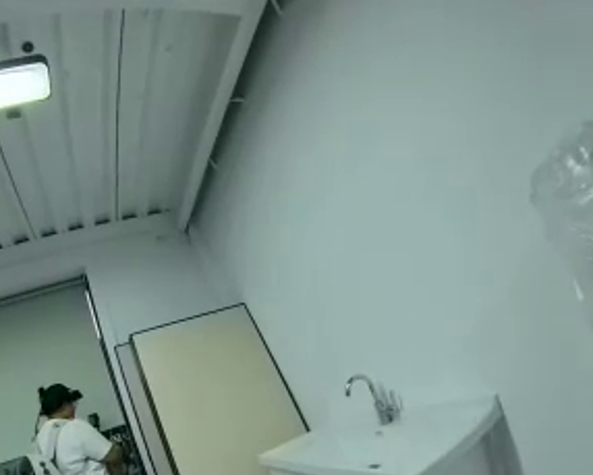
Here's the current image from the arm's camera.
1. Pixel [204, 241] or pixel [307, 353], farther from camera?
Farther: pixel [204, 241]
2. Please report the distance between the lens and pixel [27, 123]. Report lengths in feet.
4.6 feet or so.
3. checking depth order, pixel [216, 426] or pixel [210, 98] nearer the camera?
The nearer one is pixel [216, 426].
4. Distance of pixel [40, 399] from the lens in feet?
Maybe 4.2 feet.
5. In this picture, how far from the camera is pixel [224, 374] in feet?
Depth: 6.1 feet.
